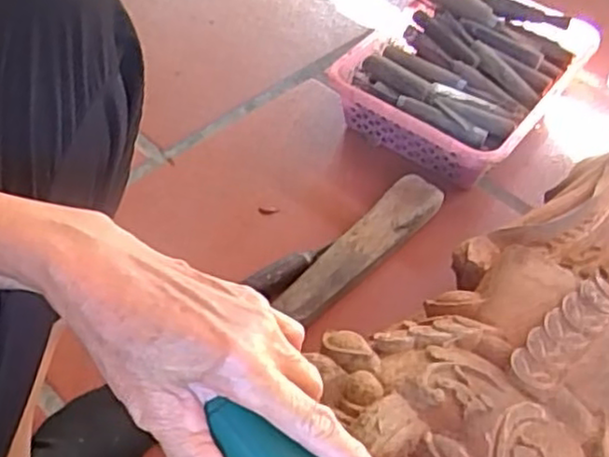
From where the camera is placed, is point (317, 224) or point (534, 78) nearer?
point (317, 224)

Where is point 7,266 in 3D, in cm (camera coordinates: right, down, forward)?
(-12.8, 1.6, 30.5)

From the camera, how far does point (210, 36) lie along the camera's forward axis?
1030mm

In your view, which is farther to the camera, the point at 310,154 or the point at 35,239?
the point at 310,154

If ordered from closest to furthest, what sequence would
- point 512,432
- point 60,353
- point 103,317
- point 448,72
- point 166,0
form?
1. point 103,317
2. point 512,432
3. point 60,353
4. point 448,72
5. point 166,0

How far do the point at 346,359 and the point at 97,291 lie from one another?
20.9cm

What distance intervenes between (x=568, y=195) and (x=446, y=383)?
287 mm

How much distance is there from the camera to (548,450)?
0.415 m

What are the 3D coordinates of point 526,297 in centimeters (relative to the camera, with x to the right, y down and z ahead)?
(16.1, 5.0, 50.4)

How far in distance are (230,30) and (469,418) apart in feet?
2.517

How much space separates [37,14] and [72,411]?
367 millimetres

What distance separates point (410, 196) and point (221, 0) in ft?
1.661

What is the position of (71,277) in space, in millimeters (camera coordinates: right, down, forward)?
(-97, 20, 294)

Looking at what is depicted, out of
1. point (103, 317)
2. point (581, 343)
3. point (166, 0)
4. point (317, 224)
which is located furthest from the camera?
point (166, 0)

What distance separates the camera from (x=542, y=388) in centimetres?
44.5

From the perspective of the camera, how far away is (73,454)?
0.565 m

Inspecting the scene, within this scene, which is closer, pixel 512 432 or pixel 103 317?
pixel 103 317

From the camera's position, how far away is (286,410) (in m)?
0.300

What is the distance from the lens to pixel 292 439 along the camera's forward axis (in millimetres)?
306

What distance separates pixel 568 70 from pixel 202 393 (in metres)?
0.733

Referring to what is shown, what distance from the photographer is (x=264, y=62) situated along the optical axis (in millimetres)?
984

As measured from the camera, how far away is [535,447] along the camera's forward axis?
41.1cm

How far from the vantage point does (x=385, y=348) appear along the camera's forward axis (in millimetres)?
484
